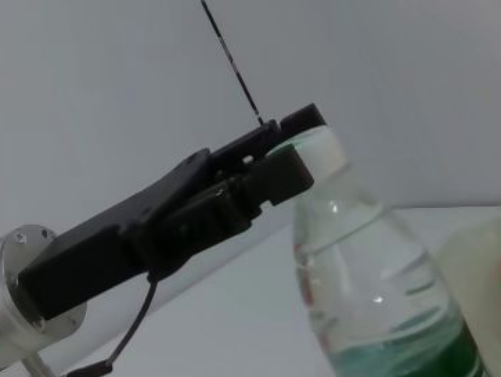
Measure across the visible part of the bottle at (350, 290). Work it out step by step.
Actual size ≈ 5.7 cm
Edge pixels: (308, 312), (428, 252)
Size in pixels = sqrt((428 - 308)^2 + (312 - 252)^2) = 134 px
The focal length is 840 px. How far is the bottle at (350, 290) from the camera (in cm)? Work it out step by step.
Distance from the camera = focal length * actual size / size in pixels = 840 * 5.7 / 134 = 35.7 cm
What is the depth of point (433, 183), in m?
0.78
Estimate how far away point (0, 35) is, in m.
0.89
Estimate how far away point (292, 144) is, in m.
0.35
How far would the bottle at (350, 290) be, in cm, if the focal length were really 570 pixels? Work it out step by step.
Distance from the camera = focal length * actual size / size in pixels = 570 * 5.7 / 134 = 24.2 cm
